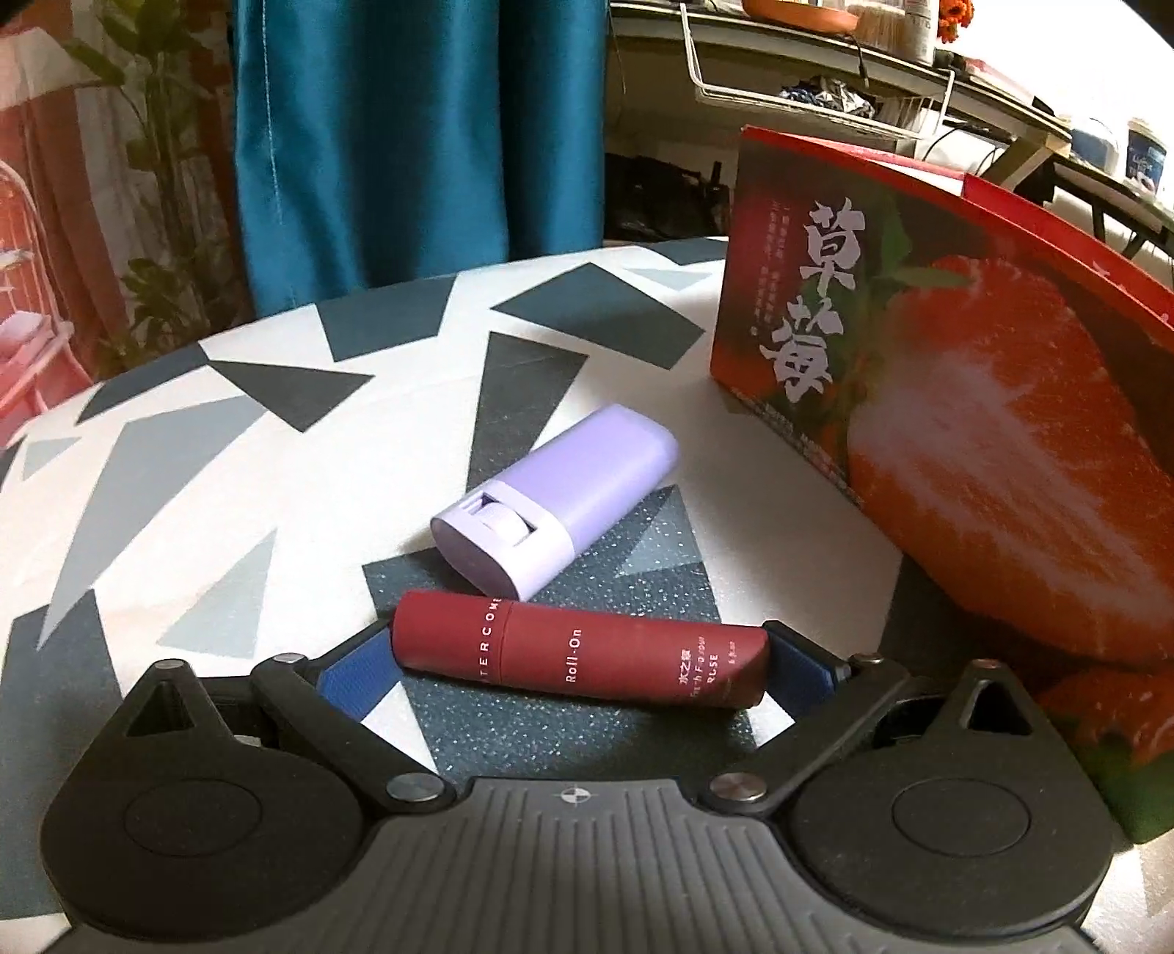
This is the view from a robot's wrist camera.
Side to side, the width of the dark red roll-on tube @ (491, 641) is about 2.1 centimeters.
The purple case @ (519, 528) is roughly 3.6 centimeters across.
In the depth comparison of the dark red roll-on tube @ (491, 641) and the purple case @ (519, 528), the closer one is the dark red roll-on tube.
